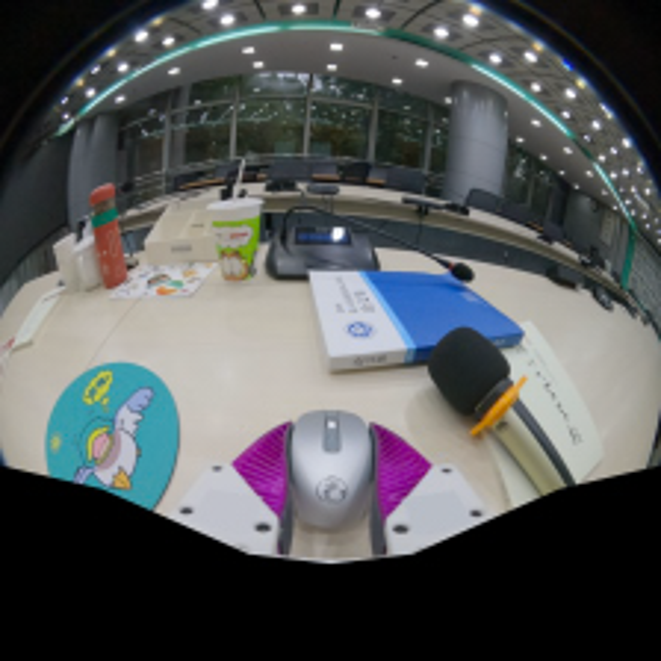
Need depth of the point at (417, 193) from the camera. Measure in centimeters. 280.3 cm
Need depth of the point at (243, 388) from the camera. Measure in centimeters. 24.3 cm
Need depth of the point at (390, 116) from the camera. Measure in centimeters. 366.8 cm
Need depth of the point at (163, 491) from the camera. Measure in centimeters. 13.9 cm
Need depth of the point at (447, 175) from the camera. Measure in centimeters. 309.7 cm
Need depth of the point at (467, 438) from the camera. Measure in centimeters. 20.8 cm
